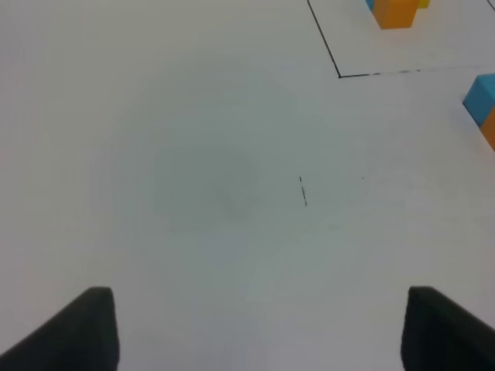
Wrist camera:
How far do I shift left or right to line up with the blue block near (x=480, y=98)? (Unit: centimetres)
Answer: 23.3 cm to the right
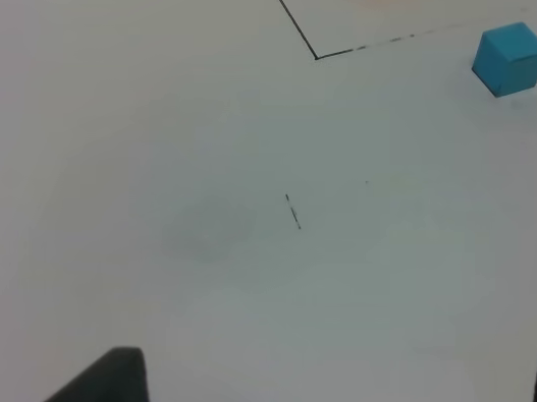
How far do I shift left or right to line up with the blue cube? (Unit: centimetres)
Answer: 14.1 cm to the right
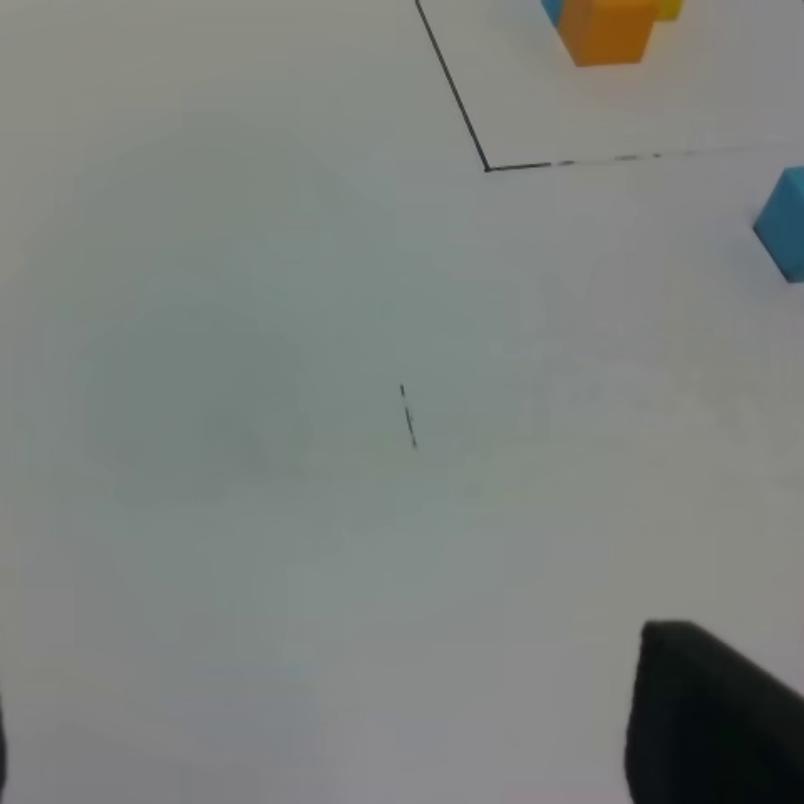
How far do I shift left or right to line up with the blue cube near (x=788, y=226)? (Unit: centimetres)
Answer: 23.3 cm to the right
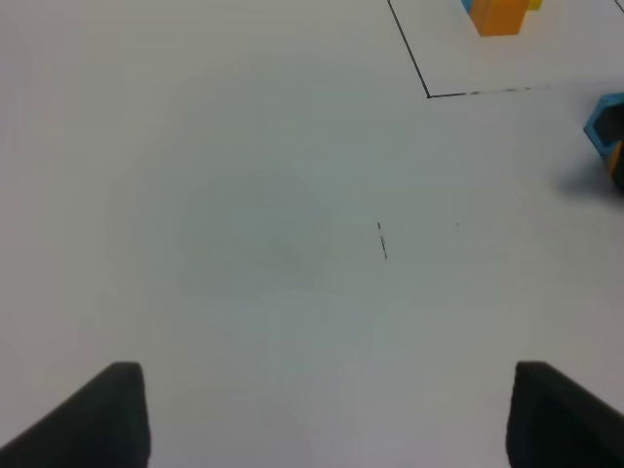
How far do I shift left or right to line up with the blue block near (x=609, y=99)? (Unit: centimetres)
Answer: 23.3 cm to the right
